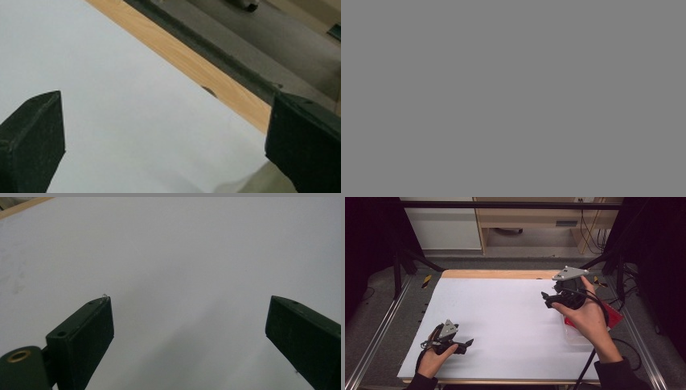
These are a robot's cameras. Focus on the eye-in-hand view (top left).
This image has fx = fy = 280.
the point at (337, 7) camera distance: 48.8 inches
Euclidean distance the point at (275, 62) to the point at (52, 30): 57.0 inches
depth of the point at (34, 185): 2.9 inches
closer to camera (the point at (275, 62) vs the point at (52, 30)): The point at (52, 30)
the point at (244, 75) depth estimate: 59.2 inches
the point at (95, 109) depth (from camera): 15.2 inches
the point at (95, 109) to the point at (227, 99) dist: 9.6 inches
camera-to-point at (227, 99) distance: 20.4 inches
